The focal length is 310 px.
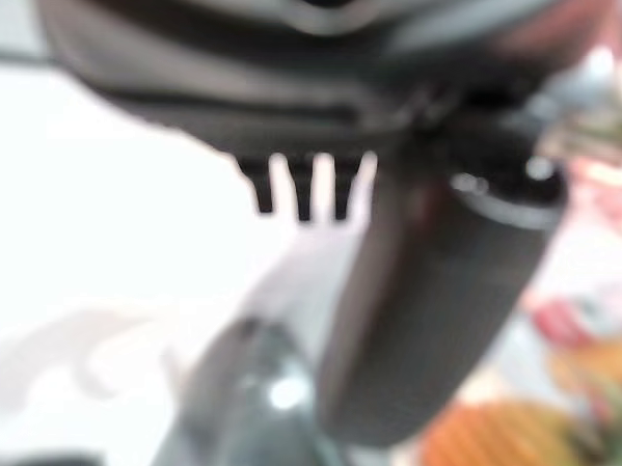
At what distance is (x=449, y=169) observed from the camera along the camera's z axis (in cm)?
4.9

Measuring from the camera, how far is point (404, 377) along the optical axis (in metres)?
0.06

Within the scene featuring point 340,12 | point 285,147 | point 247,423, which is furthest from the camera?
point 247,423

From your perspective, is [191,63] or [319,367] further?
[319,367]

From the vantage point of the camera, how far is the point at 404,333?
5.9 cm

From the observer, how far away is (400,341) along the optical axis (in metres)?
0.06

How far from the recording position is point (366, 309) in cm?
6.3

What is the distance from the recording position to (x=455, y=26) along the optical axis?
4.0cm

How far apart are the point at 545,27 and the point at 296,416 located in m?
0.23

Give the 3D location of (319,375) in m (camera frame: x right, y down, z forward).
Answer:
(0.002, 0.039, 0.084)

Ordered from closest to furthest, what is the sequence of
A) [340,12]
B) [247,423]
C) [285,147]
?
1. [340,12]
2. [285,147]
3. [247,423]

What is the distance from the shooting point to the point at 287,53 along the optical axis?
0.04 meters

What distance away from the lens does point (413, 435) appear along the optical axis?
0.08 metres

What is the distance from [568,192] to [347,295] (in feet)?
0.14

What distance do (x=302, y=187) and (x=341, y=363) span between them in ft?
0.26

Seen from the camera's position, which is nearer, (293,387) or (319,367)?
(319,367)

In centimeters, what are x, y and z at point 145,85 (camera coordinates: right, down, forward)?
(-2.4, -2.2, 4.9)

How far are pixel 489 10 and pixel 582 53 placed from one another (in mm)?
19

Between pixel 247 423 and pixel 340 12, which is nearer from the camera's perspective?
pixel 340 12

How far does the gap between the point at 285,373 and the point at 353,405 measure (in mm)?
168

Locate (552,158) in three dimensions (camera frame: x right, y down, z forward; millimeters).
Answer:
(44, -13, 56)

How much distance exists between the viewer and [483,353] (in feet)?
0.20
